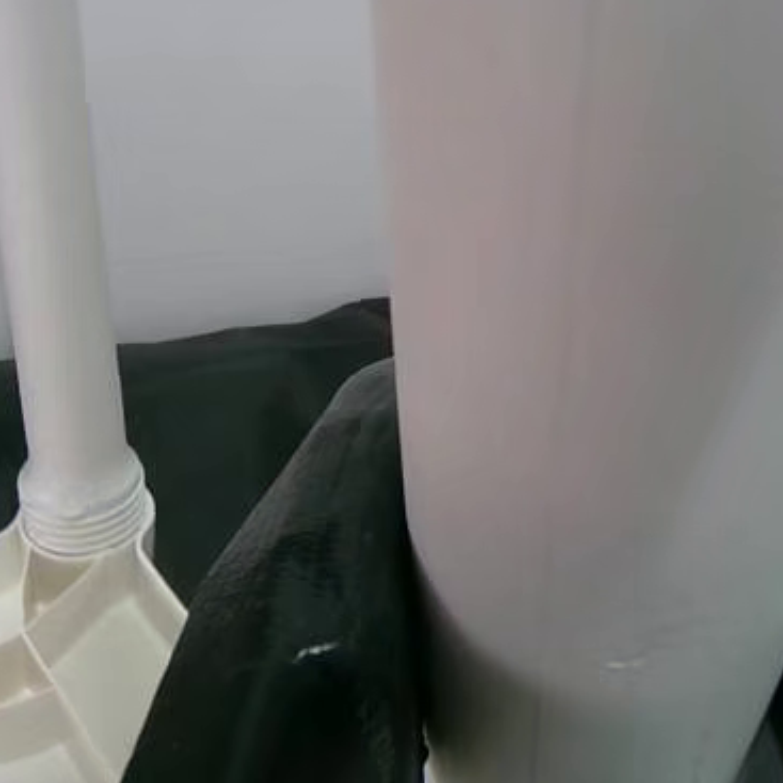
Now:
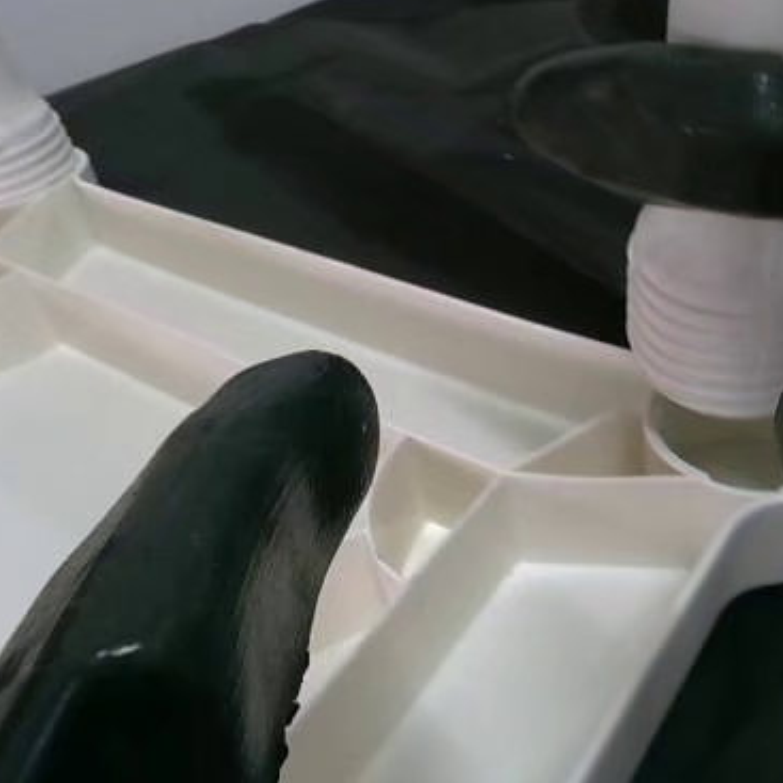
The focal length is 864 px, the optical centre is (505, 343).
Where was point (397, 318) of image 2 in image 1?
out of view
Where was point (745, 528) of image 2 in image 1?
out of view
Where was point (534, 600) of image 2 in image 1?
out of view
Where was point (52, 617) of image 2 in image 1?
on the gripper
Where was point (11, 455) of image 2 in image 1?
out of view
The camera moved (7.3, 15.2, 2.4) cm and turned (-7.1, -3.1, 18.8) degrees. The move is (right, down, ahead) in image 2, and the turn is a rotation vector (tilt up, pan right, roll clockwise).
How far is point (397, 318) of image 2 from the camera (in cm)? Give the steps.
Match in image 1: out of view, so can't triangulate
Estimated depth ~ 27.9 cm
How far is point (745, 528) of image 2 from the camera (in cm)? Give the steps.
Match in image 1: out of view, so can't triangulate
Estimated depth ~ 17.8 cm
